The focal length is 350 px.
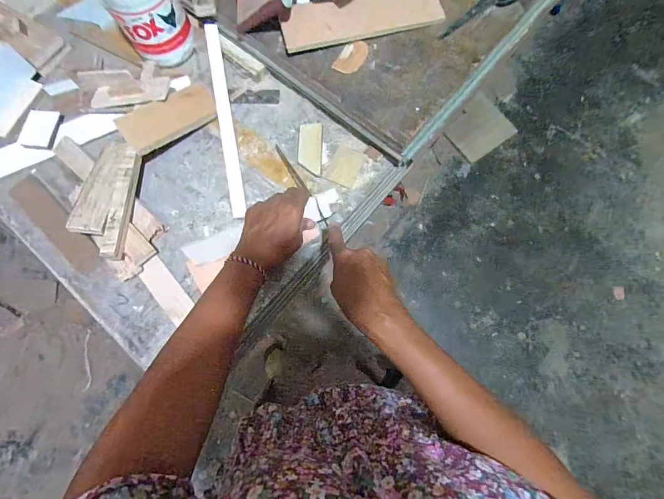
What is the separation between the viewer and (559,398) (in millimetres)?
1251

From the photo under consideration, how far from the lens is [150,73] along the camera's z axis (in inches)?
22.05

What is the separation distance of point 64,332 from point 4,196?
1.052m

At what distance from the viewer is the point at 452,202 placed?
1401mm

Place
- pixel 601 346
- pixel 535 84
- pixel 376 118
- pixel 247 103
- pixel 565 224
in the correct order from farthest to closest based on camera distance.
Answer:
pixel 535 84
pixel 565 224
pixel 601 346
pixel 247 103
pixel 376 118

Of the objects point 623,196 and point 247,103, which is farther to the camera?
point 623,196

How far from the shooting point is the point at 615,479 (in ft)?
3.839

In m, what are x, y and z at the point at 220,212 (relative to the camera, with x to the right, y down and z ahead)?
(-0.162, -0.053, 0.514)

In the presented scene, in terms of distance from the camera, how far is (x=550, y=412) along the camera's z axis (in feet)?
4.077

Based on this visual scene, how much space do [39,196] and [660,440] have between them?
6.048 feet

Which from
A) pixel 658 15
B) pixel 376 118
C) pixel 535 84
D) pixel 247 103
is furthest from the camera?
pixel 658 15

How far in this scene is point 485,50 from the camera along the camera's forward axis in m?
0.517

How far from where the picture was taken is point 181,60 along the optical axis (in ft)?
1.907

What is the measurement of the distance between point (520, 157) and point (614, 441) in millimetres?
1116

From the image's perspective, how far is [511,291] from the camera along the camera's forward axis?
4.356 feet

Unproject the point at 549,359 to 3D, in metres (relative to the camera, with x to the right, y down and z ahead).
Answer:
(0.785, 0.398, 1.275)

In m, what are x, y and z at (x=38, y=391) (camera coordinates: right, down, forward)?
(-1.102, 0.533, 1.324)

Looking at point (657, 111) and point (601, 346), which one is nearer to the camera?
point (601, 346)

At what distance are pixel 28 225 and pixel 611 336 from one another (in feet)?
5.495

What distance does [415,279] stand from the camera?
1.367m

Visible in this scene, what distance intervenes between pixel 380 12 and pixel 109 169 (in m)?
0.455

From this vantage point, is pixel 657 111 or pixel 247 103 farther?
pixel 657 111

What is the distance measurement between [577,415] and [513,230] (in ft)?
2.257
